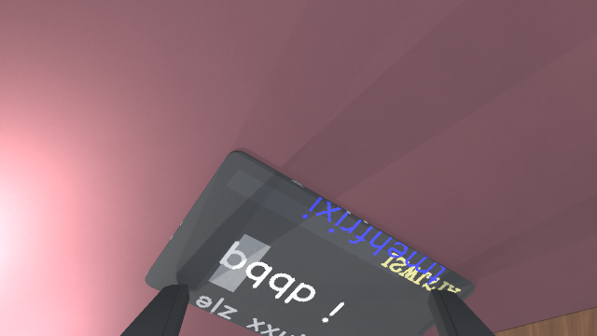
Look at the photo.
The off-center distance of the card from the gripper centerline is 0.4 cm to the left.
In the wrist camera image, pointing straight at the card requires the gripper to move up.
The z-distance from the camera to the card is 12.6 cm.
